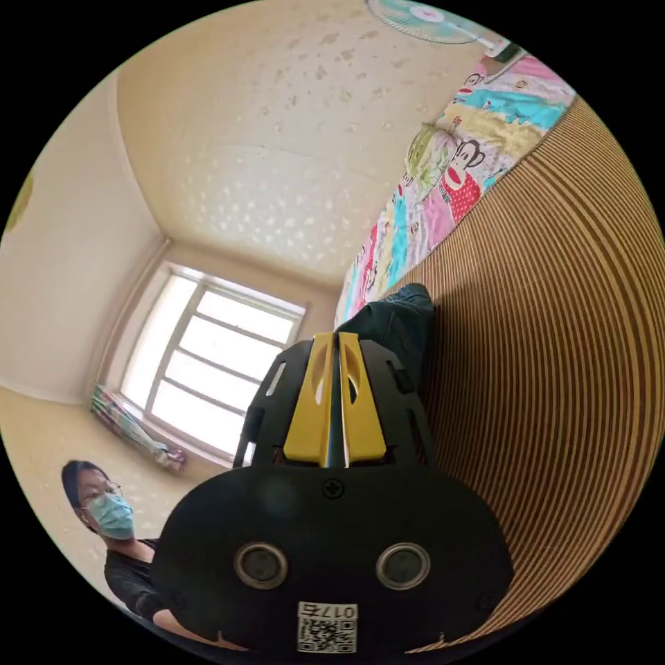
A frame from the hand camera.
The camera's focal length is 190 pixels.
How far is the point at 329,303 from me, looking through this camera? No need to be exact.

212 centimeters

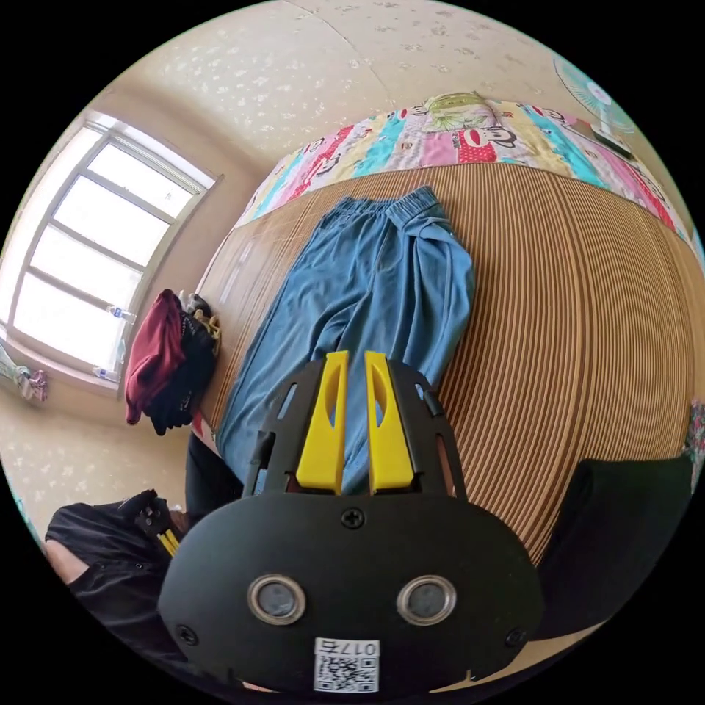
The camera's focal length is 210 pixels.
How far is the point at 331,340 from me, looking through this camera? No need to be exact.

31 centimeters

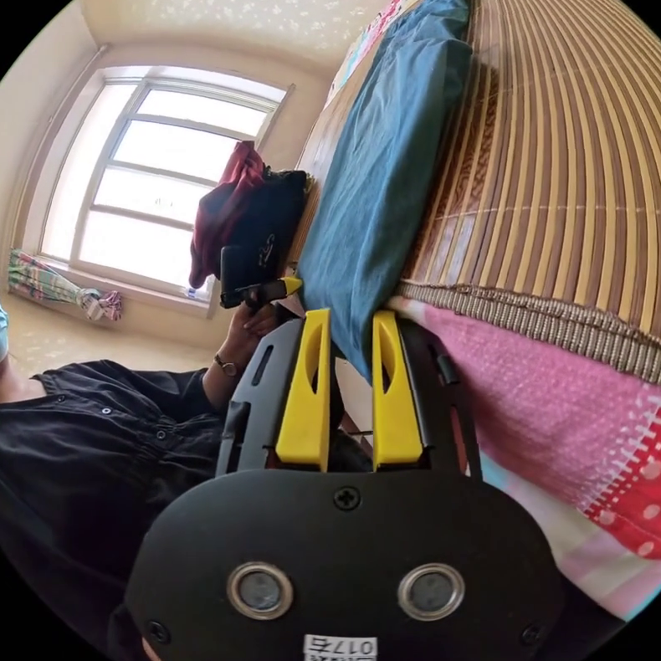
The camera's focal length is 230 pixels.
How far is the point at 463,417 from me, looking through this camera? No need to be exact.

7 centimeters

